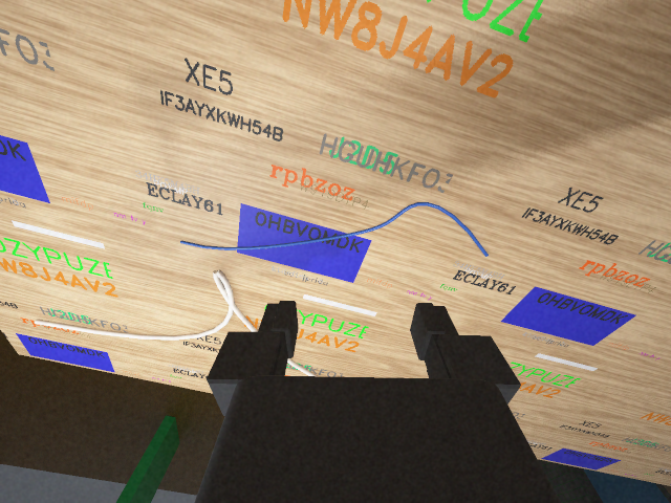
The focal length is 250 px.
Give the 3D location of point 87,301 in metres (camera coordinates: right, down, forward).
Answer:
(-0.293, 0.059, 0.295)

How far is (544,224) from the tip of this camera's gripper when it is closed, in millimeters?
189

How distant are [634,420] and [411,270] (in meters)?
0.448

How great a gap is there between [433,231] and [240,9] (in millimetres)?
200

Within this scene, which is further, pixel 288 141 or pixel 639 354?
pixel 639 354

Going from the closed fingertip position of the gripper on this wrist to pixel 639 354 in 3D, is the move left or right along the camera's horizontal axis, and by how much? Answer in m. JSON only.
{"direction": "right", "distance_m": 0.339}

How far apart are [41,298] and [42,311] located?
0.093 feet

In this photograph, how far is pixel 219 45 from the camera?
6.13 inches

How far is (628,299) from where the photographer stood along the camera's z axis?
245 mm

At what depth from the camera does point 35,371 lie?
1.667 m

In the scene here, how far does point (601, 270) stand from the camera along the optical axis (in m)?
0.229

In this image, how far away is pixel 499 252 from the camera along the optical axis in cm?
22.4

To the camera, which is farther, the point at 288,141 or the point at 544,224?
the point at 544,224

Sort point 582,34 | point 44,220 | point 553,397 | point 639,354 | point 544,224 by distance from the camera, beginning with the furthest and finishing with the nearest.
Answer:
1. point 553,397
2. point 639,354
3. point 44,220
4. point 544,224
5. point 582,34

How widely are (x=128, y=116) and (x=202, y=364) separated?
0.311 m

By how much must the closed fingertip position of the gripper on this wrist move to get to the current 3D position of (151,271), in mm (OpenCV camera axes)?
(-204, -12, 133)

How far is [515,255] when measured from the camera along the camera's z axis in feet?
0.739

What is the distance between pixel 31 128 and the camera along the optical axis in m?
0.190

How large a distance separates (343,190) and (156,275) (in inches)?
8.62

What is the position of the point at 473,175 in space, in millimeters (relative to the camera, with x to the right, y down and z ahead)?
(104, -58, 189)

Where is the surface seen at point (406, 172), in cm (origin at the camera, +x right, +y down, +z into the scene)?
(5.4, -6.1, 19.1)

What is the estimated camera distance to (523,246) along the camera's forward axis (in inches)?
8.66

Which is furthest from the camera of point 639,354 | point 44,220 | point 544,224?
point 639,354

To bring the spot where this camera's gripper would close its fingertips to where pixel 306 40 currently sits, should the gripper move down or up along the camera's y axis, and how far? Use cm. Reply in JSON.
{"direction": "up", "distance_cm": 16.2}

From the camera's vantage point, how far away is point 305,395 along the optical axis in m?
0.069

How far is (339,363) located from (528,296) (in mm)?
230

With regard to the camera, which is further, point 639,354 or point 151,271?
point 639,354
